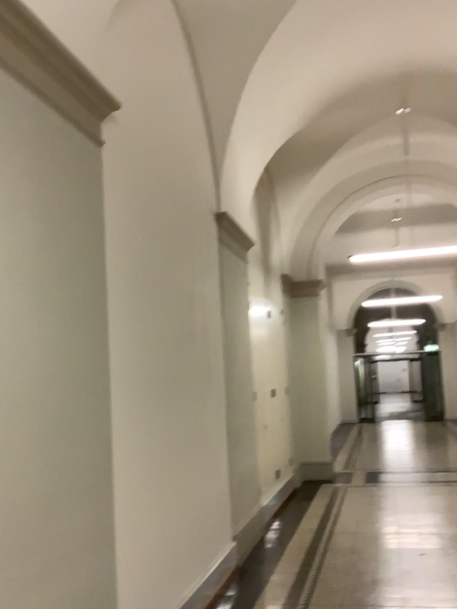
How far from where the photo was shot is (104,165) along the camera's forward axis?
3645 millimetres

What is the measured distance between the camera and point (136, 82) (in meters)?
4.37

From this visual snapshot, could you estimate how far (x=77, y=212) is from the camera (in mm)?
3309

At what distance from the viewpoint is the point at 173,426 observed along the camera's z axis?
4389 millimetres

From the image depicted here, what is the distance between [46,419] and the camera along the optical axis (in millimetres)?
2813

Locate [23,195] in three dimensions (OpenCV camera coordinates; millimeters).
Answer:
(-790, -419, 2758)

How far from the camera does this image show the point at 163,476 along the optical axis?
13.8 ft

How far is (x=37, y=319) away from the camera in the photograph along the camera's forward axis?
2783mm

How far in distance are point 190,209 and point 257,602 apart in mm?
2664

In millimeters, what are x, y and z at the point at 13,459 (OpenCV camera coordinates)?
(-769, 554, 2538)

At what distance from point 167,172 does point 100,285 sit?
1.40m

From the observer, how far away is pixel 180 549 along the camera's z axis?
14.2ft

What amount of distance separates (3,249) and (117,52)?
6.01 ft

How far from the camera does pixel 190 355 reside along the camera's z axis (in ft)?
14.8

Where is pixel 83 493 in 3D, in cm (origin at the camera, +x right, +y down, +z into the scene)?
(-65, 85, 319)
